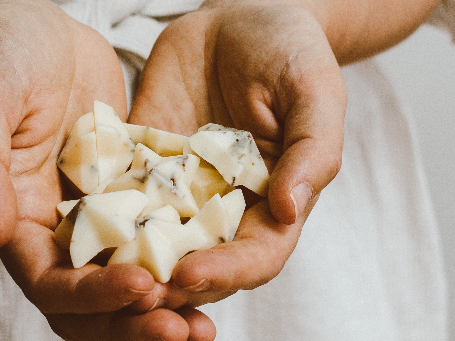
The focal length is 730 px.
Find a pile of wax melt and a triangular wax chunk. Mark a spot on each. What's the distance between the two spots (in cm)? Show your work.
Pile of wax melt: pixel (152, 191), depth ≈ 32.9 cm
Triangular wax chunk: pixel (100, 224), depth ≈ 29.4 cm
Offset across the image ≈ 2.4 cm
Depth offset = 32.9 − 29.4 = 3.5 cm
Distance = √(offset across the image² + depth offset²) = √(2.4² + 3.5²) = 4.2 cm
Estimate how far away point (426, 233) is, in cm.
45.8
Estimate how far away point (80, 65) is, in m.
0.365
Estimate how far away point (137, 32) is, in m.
0.413
